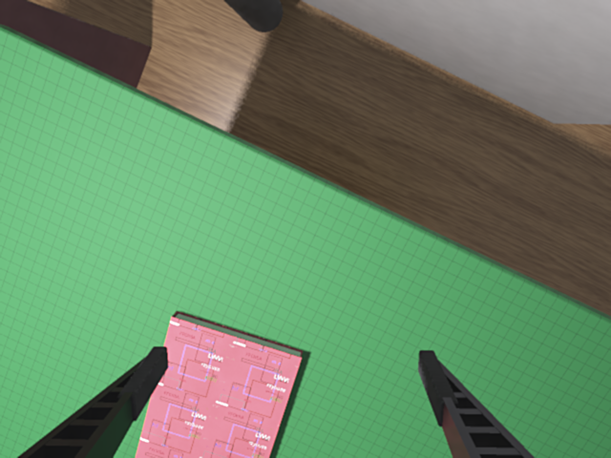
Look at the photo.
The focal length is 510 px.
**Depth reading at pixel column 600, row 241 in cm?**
124.2 centimetres

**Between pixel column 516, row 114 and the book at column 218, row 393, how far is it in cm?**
101.3 centimetres

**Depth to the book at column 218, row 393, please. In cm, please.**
48.2 centimetres

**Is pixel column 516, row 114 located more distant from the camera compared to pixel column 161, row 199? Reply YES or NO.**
YES

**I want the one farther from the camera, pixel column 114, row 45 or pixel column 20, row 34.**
pixel column 114, row 45

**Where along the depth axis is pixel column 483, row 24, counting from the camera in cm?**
70.9 centimetres

